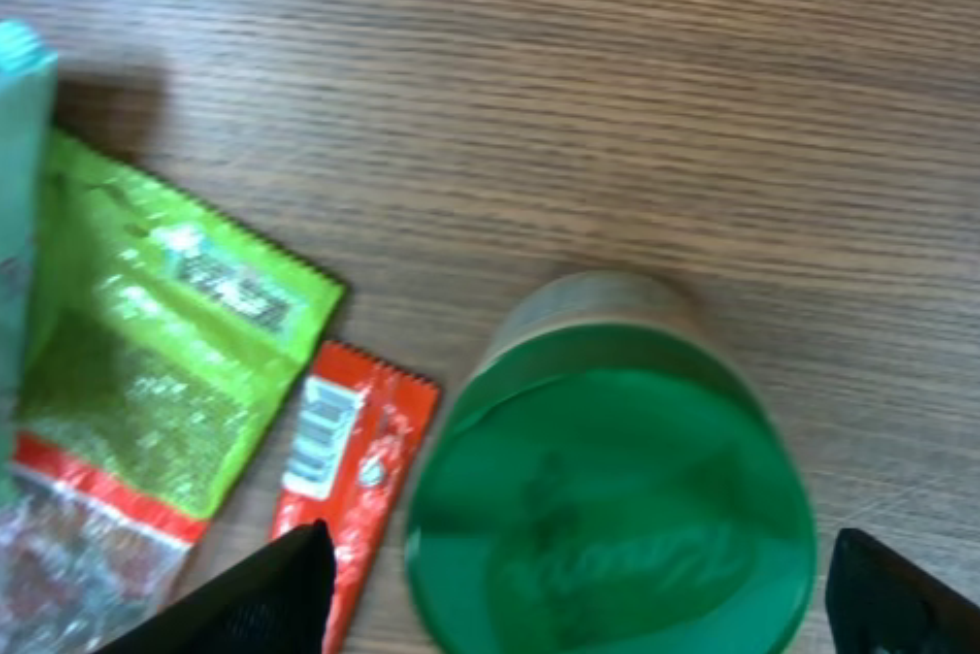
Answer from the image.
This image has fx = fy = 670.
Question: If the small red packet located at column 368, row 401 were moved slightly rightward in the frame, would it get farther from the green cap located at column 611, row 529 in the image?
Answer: no

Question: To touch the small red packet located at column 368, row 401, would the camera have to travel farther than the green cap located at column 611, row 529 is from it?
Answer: yes

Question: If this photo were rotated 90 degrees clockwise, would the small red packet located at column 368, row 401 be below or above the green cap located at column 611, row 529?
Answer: above

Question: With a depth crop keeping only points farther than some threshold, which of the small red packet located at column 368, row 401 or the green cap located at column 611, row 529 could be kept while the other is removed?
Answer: the small red packet

